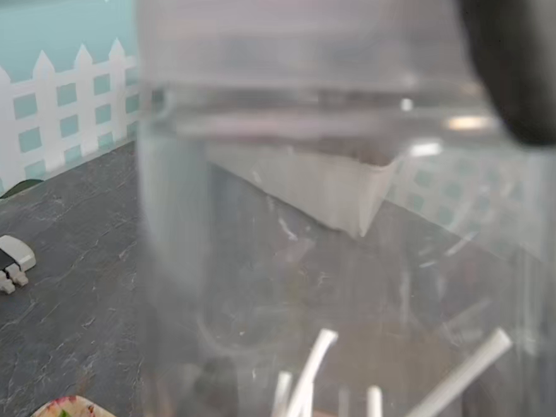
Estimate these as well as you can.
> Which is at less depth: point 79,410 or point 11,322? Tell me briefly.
Point 79,410 is nearer the lens.
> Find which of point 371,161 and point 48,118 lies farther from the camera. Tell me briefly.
Farther: point 48,118
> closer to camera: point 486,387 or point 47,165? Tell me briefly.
I'd say point 486,387.
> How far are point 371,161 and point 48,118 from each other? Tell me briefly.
Best guess: 70.2 cm.
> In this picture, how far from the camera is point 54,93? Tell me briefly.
Roughly 66.5 cm from the viewpoint.
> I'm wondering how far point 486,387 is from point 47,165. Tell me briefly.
Close to 74.5 cm.
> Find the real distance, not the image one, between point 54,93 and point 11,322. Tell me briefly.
It's about 32.5 cm.
